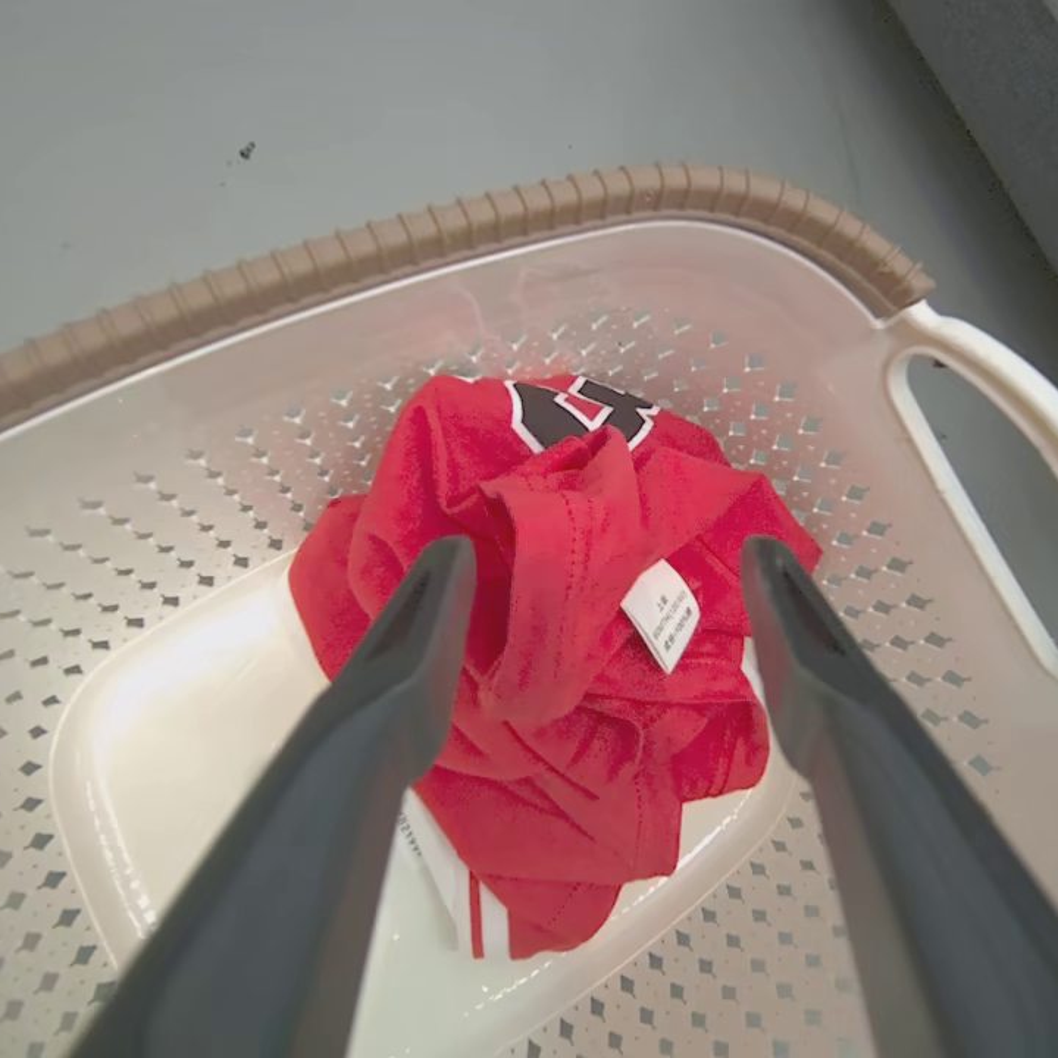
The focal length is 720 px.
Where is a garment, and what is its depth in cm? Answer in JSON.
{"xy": [559, 465], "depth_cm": 18.6}
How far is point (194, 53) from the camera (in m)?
0.297
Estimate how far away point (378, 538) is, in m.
0.182
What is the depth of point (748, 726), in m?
0.219
